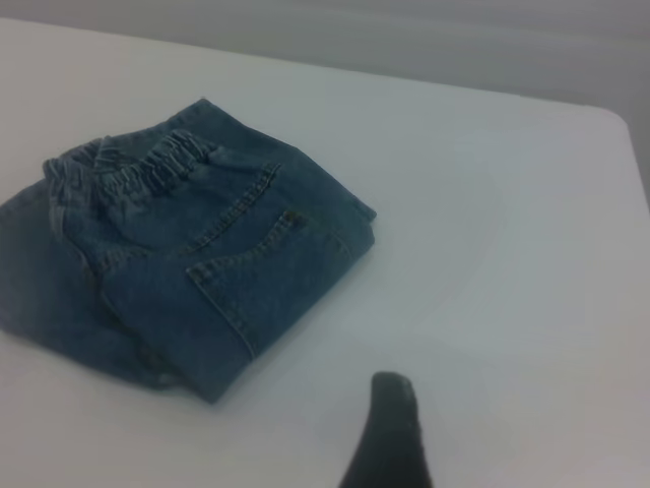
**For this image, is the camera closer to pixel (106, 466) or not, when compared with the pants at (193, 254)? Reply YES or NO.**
YES

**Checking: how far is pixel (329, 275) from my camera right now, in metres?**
The depth is 0.514 metres.

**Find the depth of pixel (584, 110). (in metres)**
It's roughly 0.726 metres from the lens.

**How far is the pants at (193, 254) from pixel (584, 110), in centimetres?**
They're about 49.5 centimetres apart.

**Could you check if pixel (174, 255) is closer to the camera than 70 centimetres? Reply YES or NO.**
YES

